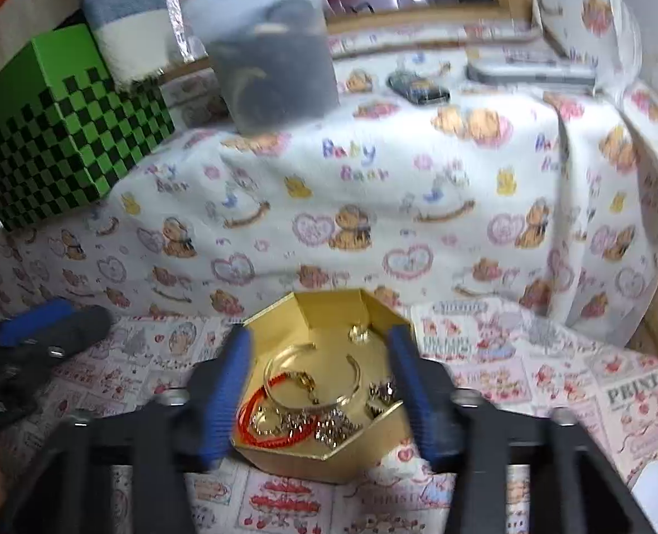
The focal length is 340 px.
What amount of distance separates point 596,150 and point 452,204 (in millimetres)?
106

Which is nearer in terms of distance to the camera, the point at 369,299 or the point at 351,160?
the point at 351,160

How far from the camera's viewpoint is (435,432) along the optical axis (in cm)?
7.0

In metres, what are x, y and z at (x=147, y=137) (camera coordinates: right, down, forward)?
(-0.159, -0.111, 0.254)

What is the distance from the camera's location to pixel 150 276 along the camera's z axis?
0.277 metres

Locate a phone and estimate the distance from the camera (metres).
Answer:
[527,72], 0.176 metres

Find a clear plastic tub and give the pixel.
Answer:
(276,52)

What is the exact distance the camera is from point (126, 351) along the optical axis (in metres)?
0.276

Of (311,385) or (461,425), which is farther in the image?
(311,385)

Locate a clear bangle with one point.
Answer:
(315, 370)

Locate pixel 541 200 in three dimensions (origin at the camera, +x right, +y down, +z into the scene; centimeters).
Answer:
(14.2, -4.2, 19.4)

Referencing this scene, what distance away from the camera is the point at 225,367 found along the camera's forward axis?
9.2cm

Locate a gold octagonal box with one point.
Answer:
(321, 447)

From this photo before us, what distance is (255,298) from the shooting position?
27.7 centimetres

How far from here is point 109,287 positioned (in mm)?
293

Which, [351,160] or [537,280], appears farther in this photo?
[537,280]

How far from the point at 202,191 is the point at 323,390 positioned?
154 millimetres

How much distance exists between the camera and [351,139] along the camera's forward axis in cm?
18.2

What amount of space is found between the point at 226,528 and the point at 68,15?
453mm

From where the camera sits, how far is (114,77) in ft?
0.632

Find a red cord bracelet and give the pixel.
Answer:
(254, 420)

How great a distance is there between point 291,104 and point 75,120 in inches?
5.97
